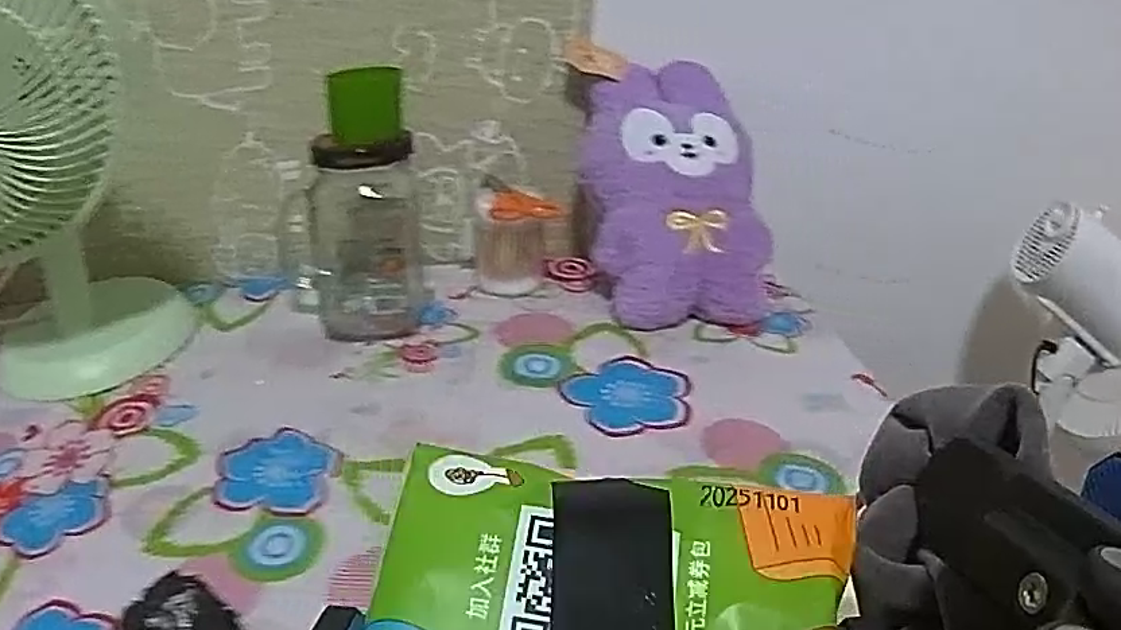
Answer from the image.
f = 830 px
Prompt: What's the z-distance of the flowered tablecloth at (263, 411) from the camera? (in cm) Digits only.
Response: 48.9

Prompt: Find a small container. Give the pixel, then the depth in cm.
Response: (514, 242), 61.9 cm

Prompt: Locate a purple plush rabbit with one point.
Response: (682, 201)

